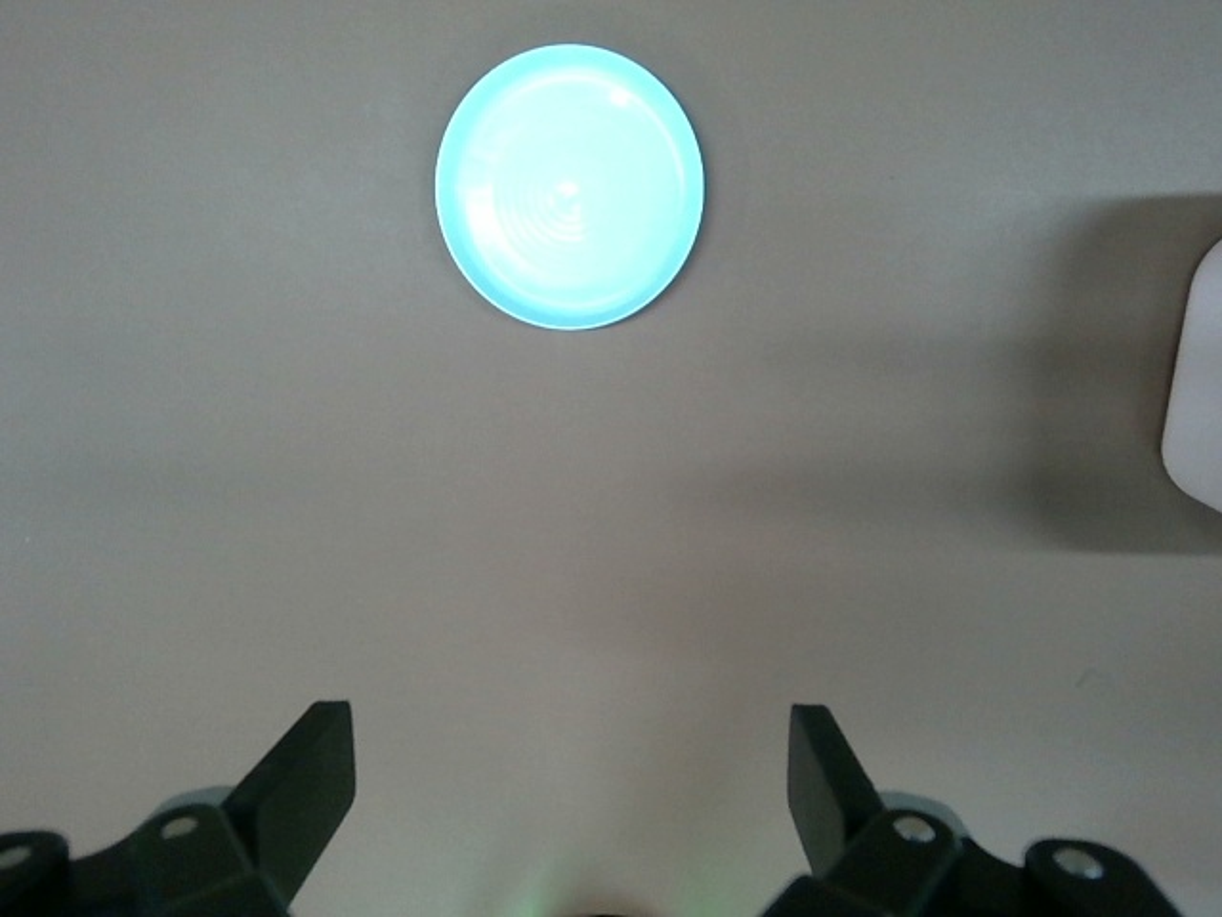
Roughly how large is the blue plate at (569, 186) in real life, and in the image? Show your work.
Physical size ≈ 18.8 cm
Opposite edges: (472, 89), (669, 286)
Size in the image = sqrt((669 - 472)^2 + (286 - 89)^2) = 279 px
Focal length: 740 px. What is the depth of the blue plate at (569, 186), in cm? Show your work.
Depth = focal length * physical size / size in the image = 740 * 18.8 / 279 = 49.9 cm
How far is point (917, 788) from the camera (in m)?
0.623
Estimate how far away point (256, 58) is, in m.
0.515
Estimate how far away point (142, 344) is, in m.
0.573
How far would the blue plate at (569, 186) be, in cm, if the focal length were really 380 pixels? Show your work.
Depth = focal length * physical size / size in the image = 380 * 18.8 / 279 = 25.6 cm
